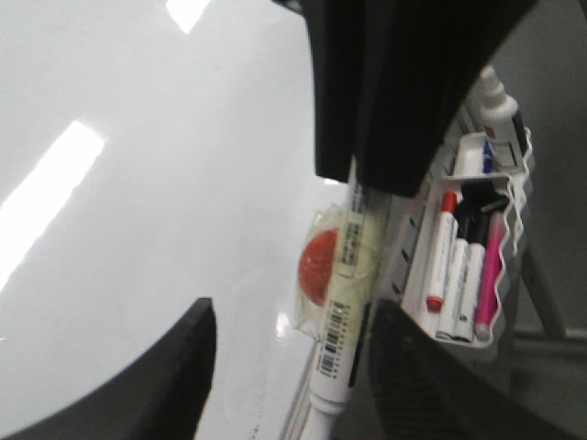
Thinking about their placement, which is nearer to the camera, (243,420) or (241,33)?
(243,420)

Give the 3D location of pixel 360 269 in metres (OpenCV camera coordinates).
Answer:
(0.020, 0.020, 0.133)

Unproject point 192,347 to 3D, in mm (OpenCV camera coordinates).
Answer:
(-22, 32, 100)

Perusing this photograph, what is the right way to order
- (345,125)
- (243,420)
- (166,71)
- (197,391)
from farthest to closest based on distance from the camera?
1. (166,71)
2. (243,420)
3. (345,125)
4. (197,391)

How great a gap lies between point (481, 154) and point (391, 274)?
0.839ft

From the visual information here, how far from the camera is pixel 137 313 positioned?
0.807 feet

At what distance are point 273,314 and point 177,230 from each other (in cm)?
7.8

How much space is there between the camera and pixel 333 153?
0.153 meters

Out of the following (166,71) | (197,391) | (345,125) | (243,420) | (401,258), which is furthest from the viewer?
(401,258)

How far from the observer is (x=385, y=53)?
0.389 feet

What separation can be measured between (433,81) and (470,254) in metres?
0.368

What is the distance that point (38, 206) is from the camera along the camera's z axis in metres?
0.262

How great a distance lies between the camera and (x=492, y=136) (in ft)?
1.769

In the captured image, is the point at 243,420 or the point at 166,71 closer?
the point at 243,420

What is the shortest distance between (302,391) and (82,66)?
0.262 m

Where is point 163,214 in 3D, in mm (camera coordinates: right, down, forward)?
(-80, 8, 279)

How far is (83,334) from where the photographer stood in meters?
0.234

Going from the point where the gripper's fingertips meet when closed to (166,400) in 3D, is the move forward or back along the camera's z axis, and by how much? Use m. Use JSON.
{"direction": "back", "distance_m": 0.032}

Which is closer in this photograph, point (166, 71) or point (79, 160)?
point (79, 160)

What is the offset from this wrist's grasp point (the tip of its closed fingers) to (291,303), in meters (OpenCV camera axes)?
(-0.001, 0.028, 0.154)

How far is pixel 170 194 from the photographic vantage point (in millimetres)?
287

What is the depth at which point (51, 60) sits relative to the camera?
0.317 meters

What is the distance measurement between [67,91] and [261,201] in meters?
0.151

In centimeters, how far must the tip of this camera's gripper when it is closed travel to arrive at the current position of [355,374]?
3.5

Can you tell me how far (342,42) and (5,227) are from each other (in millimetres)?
220

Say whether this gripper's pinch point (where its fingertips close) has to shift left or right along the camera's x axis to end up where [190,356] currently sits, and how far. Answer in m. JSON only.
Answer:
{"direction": "left", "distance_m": 0.022}

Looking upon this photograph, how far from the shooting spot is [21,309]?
0.233 m
